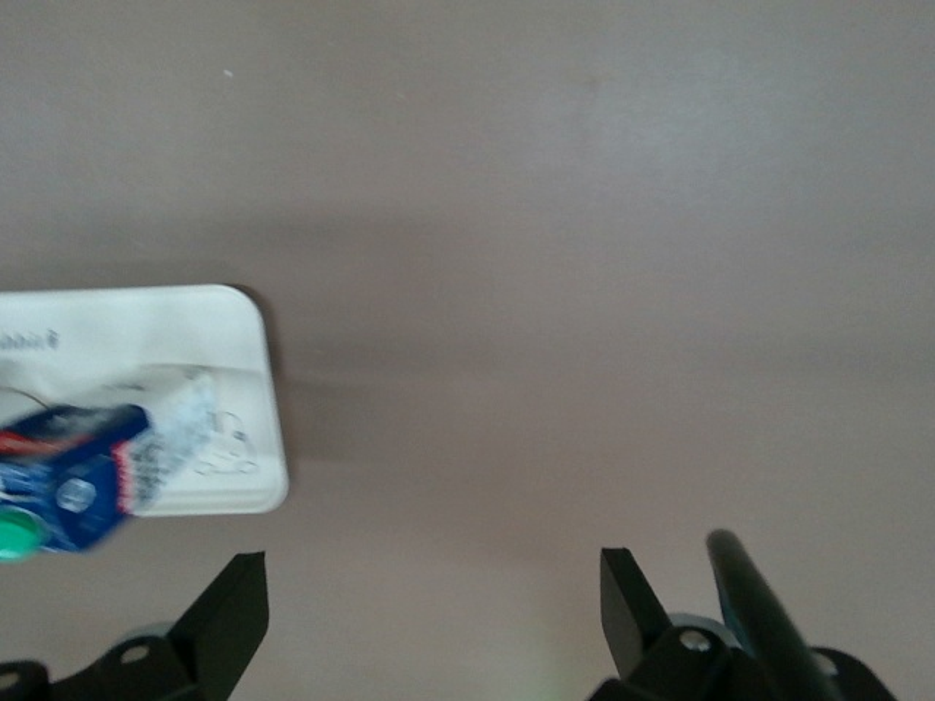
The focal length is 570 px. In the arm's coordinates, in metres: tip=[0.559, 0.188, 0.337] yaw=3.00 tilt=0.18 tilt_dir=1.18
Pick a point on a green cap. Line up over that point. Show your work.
Green cap: pixel (27, 526)
Where the gripper would land: (471, 309)
Gap right in the image ≈ -0.246 m
Gap up in the image ≈ -0.076 m
Image right, in the arm's axes = (cos(yaw), sin(yaw)) = (cos(3.00), sin(3.00)) = (-0.990, 0.141)
Image up, in the arm's axes = (-sin(yaw), cos(yaw)) = (-0.141, -0.990)
Move = gap right * image right + gap up * image up = -0.246 * (-0.990, 0.141) + (-0.076) * (-0.141, -0.990) = (0.254, 0.041) m
New position = tip + move = (0.559, 0.188) + (0.254, 0.041) = (0.813, 0.229) m
Distance to move = sqrt(0.254^2 + 0.041^2) = 0.257 m
Lined up already (within 0.02 m)? 0.257 >= 0.02, so no
